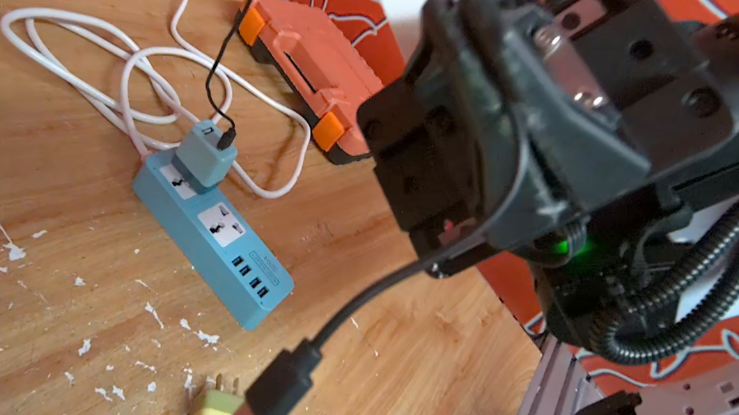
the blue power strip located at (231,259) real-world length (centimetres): 15.6
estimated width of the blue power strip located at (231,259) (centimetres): 5.3
